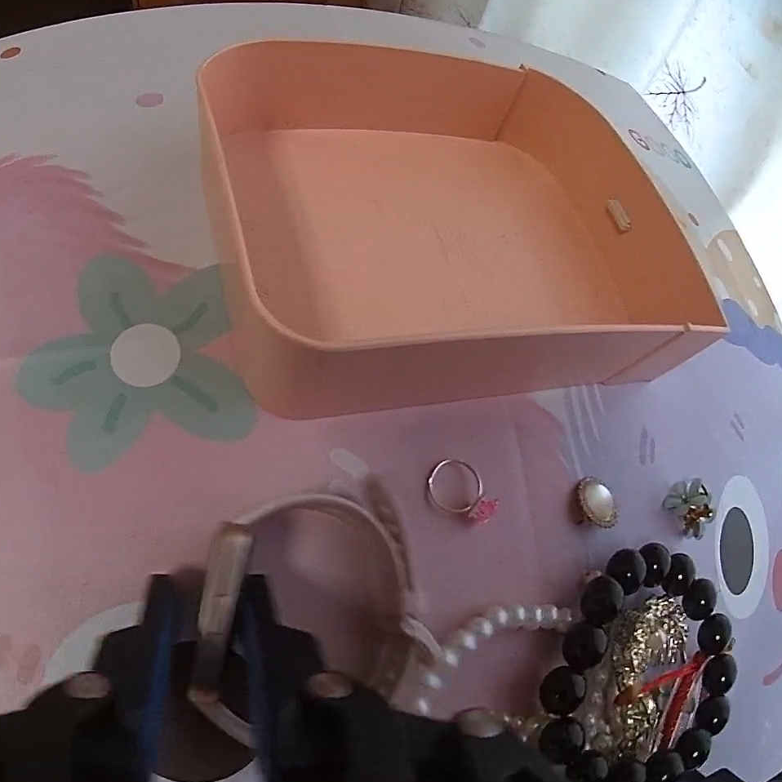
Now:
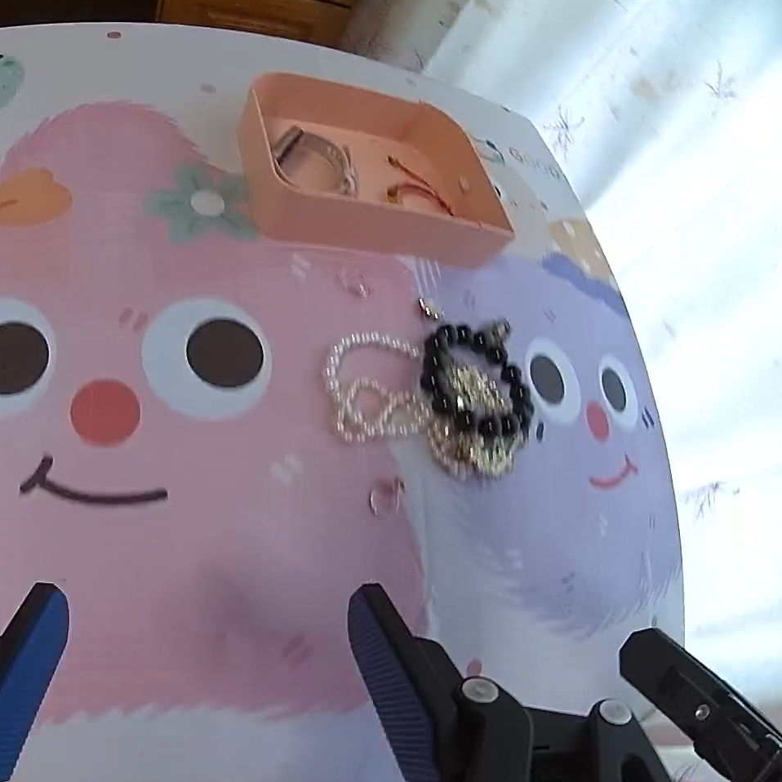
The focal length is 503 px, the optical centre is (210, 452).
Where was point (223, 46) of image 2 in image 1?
[177, 28]
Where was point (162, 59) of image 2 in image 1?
[77, 69]
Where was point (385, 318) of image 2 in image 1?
[516, 556]
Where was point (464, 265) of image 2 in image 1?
[638, 381]
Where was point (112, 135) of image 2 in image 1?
out of view
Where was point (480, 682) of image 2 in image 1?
on the gripper
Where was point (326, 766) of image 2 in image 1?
out of view
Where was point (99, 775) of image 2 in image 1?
out of view
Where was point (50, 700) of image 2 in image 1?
out of view
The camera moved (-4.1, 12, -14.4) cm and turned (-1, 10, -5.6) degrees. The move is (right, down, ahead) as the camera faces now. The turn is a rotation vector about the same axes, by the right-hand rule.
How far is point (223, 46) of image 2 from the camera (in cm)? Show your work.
In image 1: (177, 28)
Lens distortion: too large to triangulate
Depth by eye ~ 34.0 cm
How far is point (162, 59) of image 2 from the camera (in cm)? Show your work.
In image 1: (77, 69)
Lens distortion: too large to triangulate
Depth by eye ~ 32.2 cm
